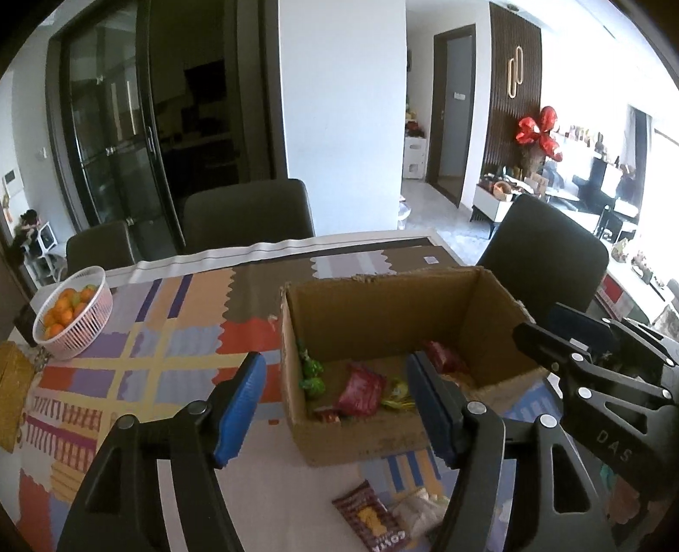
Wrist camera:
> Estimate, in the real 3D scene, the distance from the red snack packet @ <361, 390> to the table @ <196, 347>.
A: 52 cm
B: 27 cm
B
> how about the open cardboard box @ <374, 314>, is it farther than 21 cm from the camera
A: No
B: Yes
B
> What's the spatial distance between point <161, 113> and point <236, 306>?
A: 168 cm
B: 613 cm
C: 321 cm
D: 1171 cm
C
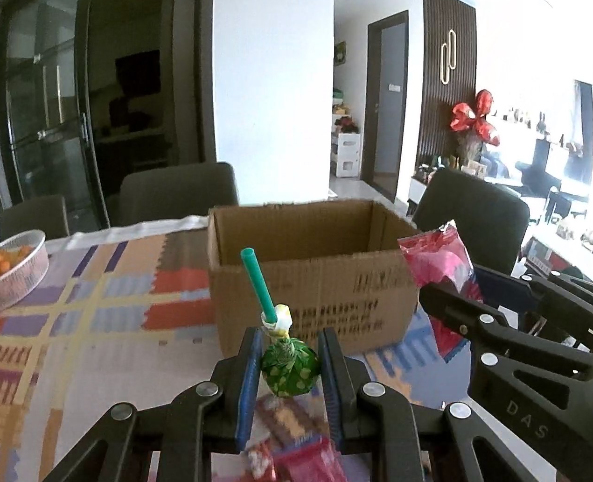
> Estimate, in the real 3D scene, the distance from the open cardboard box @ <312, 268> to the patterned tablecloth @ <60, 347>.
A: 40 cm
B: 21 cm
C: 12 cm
A
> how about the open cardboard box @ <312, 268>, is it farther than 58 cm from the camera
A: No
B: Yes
A
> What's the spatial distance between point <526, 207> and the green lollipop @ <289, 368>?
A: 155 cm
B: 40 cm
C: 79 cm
C
